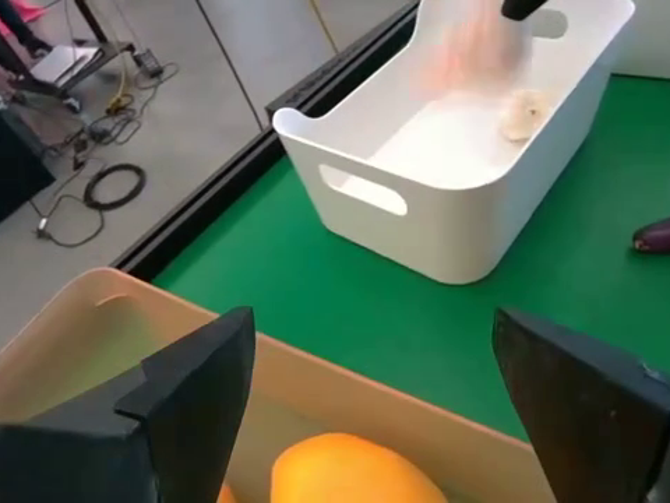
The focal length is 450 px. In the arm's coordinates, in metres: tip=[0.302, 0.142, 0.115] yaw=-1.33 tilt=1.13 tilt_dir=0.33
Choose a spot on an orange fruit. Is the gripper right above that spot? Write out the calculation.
Orange fruit: pixel (345, 472)
Where the gripper would land: (402, 453)
Gap right in the picture ≈ -0.020 m
Gap up in the picture ≈ -0.006 m
Picture right, in the arm's axes = (cos(yaw), sin(yaw)) = (cos(-1.33), sin(-1.33)) = (0.238, -0.971)
Picture up, in the arm's axes = (-sin(yaw), cos(yaw)) = (0.971, 0.238)
Move = gap right · picture right + gap up · picture up = -0.020 · (0.238, -0.971) + (-0.006) · (0.971, 0.238) = (-0.011, 0.018) m
Target = tip + move = (0.302, 0.142) + (-0.011, 0.018) = (0.291, 0.160) m
Distance to move = √((-0.011)² + 0.018²) = 0.021 m
Lined up (within 0.02 m)? 0.021 ≥ 0.02, so no
